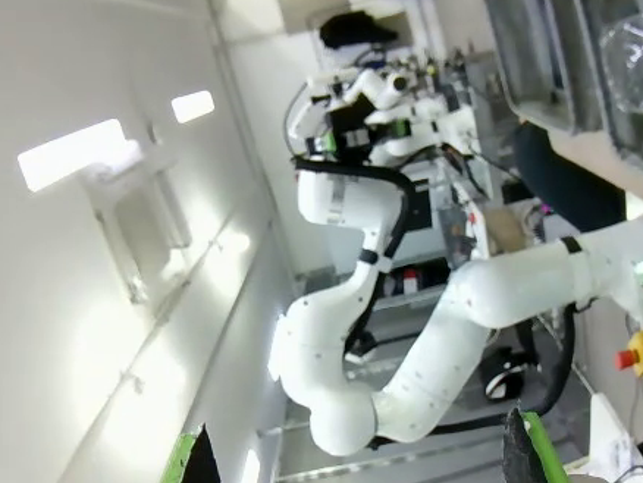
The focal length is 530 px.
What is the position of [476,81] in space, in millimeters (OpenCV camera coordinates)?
(624, -664, 2071)

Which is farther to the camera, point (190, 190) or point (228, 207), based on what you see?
point (228, 207)

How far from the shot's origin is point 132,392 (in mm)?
2463

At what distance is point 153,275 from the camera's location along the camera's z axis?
304.7cm

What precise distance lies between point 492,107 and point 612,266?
140.0 centimetres

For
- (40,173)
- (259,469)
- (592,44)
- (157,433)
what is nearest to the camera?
(592,44)

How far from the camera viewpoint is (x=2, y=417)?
5.341 ft

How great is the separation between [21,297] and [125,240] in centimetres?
97.1

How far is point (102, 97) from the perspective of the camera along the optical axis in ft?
9.871

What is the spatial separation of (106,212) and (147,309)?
586 mm

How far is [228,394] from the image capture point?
3523 millimetres

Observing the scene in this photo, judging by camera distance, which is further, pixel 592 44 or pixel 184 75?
pixel 184 75

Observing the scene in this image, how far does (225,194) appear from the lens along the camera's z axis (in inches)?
185.66

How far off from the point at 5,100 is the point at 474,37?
11.679 feet

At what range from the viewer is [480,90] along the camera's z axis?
2059 mm

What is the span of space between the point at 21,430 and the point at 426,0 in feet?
17.678

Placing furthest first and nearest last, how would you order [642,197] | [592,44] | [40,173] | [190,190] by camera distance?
[190,190] > [40,173] > [642,197] > [592,44]

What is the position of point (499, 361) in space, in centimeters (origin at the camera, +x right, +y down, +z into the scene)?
(136.7, 90.7, 387.7)

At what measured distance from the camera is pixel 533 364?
370.3cm

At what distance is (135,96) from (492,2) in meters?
3.161

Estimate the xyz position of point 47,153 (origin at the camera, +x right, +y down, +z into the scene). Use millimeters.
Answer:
(-1318, -448, 2340)

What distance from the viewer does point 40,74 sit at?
2.424 m

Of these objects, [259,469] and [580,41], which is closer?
[580,41]
